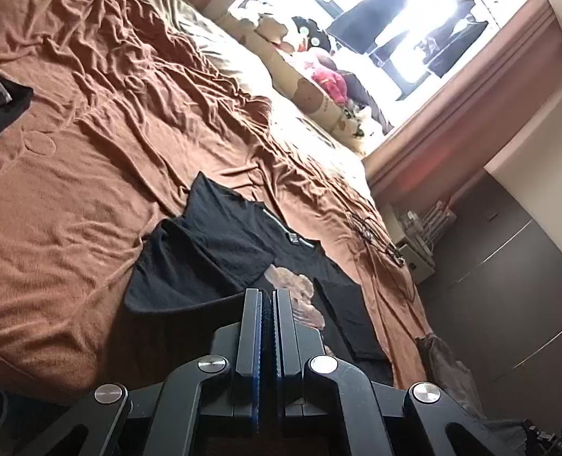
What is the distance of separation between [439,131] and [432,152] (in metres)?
0.15

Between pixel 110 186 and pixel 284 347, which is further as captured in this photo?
pixel 110 186

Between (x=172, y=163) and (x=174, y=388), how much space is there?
1.921 ft

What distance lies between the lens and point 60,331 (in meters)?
0.25

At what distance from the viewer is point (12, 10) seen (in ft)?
1.14

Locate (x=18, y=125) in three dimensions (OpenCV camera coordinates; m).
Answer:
(-0.370, -0.141, 0.346)

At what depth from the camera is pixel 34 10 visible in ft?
1.31

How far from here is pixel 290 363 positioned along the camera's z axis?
8.2cm

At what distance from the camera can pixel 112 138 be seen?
1.650 feet

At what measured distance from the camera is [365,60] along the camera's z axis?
79.58 inches

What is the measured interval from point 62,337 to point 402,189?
2108 mm

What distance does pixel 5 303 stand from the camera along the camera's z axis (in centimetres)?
21.7

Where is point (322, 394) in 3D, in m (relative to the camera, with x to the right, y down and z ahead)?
(0.011, 0.041, 0.075)

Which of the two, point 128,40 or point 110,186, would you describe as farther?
point 128,40

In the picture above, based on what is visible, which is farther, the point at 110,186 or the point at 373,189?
the point at 373,189

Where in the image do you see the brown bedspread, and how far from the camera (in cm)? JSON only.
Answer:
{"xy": [44, 170], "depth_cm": 34.7}

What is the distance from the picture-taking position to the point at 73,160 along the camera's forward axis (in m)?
0.40

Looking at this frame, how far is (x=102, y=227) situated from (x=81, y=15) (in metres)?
0.55
